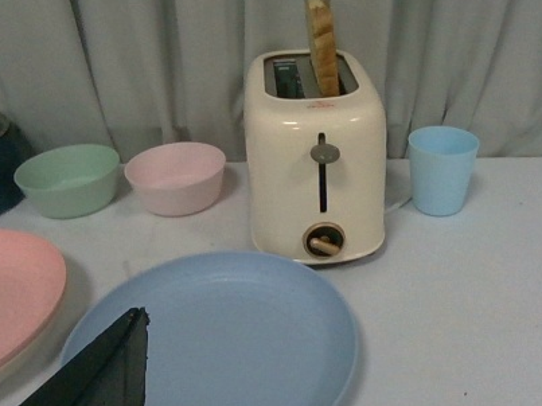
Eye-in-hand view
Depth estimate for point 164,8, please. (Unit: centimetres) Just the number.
61.2

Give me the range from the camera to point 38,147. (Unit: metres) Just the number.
0.722

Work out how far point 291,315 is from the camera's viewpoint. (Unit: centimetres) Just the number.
47.1

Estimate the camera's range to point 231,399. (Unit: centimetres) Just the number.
40.1

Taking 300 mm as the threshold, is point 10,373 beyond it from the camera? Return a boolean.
true

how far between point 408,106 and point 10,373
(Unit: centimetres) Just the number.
51.1

